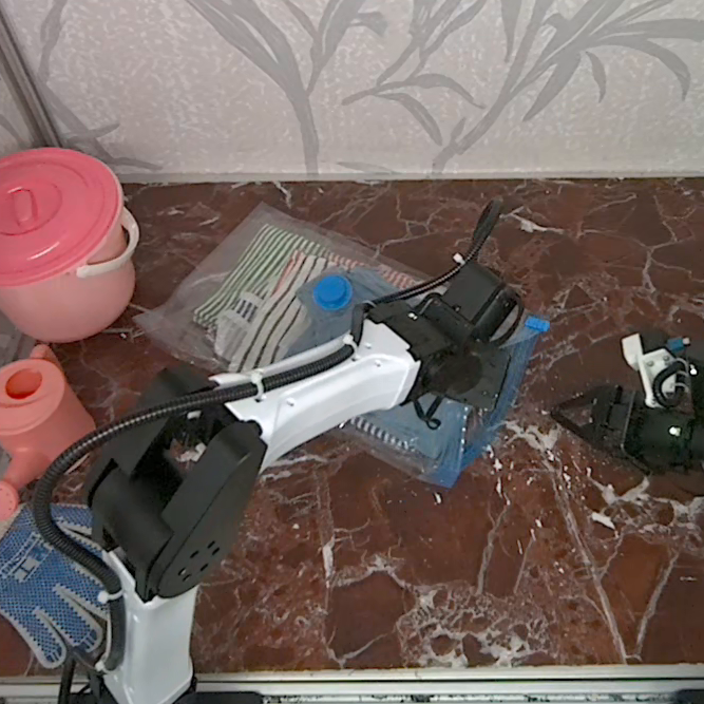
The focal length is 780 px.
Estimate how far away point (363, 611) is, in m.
0.826
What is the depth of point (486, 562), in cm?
85.9
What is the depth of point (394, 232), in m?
1.166
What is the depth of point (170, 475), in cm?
52.3
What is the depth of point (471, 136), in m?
1.215
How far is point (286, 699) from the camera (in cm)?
78.2
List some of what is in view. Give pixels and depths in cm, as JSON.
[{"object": "pink bucket with lid", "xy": [49, 235], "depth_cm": 91.4}, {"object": "pink watering can", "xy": [32, 403], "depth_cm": 85.6}]
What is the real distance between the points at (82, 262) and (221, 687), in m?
0.484
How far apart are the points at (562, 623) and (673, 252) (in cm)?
55.5
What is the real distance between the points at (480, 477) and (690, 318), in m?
0.381
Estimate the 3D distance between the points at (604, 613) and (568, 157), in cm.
68.4
